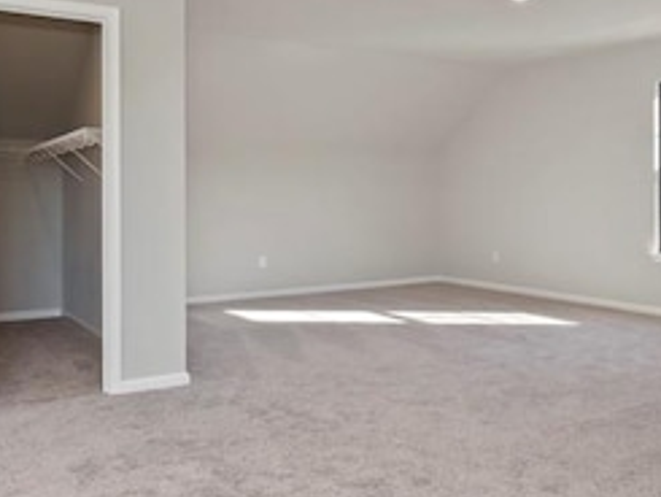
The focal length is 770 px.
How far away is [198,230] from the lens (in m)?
7.84

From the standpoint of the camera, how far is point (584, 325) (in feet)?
19.3

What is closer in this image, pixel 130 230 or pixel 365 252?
pixel 130 230

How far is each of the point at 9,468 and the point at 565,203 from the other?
544 centimetres

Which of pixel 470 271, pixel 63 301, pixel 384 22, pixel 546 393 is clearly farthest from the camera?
pixel 470 271

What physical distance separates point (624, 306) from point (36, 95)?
522 cm

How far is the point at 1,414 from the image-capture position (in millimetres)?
4089

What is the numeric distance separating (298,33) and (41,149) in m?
2.15

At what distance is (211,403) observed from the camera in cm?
412

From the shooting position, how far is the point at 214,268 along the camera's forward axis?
7915mm

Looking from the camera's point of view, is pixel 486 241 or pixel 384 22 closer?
pixel 384 22

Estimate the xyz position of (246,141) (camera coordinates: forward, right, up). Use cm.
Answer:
(790, -78, 108)

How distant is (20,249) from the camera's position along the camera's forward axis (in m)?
7.25

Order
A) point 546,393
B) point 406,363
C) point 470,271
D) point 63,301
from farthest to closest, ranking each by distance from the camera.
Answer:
1. point 470,271
2. point 63,301
3. point 406,363
4. point 546,393

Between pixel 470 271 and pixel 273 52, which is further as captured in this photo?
pixel 470 271

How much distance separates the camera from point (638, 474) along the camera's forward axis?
111 inches

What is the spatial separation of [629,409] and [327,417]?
1470 millimetres

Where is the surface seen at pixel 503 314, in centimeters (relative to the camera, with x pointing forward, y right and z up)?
(657, 152, -57)

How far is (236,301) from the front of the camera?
7858mm

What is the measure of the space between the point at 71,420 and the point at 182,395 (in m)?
0.57

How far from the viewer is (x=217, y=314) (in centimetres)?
704

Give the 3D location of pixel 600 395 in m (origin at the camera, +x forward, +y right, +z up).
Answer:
(3.91, 1.42, -0.77)

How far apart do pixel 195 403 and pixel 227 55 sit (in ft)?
11.7
